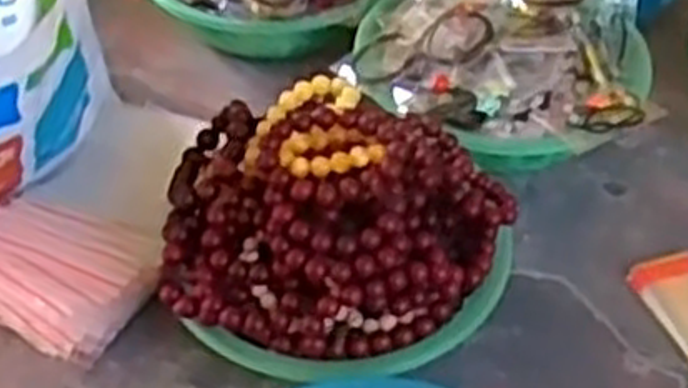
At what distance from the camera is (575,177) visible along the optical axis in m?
0.970

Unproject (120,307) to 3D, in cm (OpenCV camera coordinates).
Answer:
(-15.2, 7.7, 80.9)

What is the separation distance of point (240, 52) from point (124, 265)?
0.298 metres

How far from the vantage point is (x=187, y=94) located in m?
1.053

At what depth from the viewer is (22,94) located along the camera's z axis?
79.8 cm

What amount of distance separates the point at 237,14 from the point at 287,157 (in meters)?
0.278

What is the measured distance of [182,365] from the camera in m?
0.822

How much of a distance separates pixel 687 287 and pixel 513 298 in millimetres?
128

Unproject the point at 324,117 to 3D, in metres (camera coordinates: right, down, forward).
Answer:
(-0.013, -0.051, 0.775)

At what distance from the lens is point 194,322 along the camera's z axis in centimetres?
76.1

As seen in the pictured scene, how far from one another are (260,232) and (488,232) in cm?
15.7

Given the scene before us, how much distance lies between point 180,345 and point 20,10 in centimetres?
25.6

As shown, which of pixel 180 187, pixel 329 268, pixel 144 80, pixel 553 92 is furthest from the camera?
pixel 144 80

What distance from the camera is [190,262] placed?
0.767m

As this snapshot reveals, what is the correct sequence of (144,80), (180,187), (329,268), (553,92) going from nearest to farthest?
(329,268)
(180,187)
(553,92)
(144,80)

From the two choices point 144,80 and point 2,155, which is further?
point 144,80

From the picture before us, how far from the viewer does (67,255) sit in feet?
2.680

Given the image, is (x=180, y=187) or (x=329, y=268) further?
(x=180, y=187)

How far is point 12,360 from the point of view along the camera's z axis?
2.680 ft

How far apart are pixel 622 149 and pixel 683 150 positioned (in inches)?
2.09

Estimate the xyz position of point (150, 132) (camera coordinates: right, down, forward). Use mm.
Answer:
(-153, -49, 936)

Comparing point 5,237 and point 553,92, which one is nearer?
point 5,237

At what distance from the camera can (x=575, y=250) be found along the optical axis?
898 millimetres
